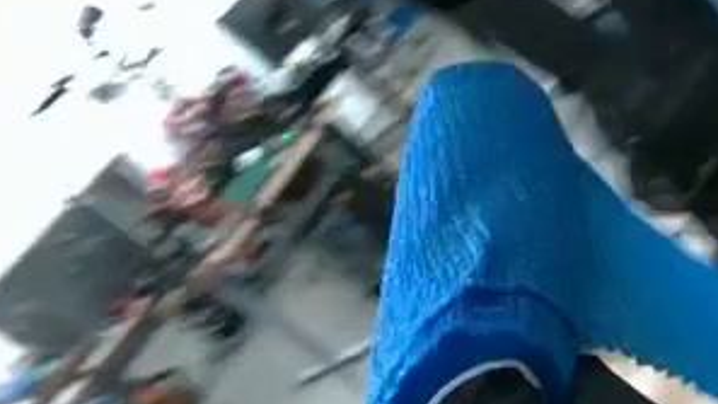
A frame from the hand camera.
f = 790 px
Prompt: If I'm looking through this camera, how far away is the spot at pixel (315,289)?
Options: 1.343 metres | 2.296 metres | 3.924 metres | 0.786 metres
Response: 3.924 metres

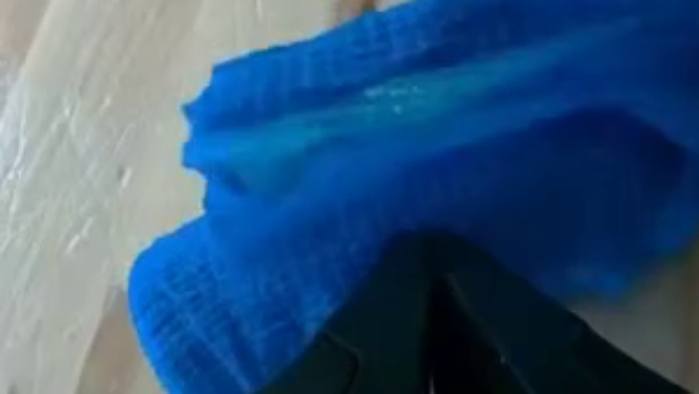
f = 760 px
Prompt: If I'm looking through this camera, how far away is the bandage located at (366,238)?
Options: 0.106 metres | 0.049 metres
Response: 0.106 metres

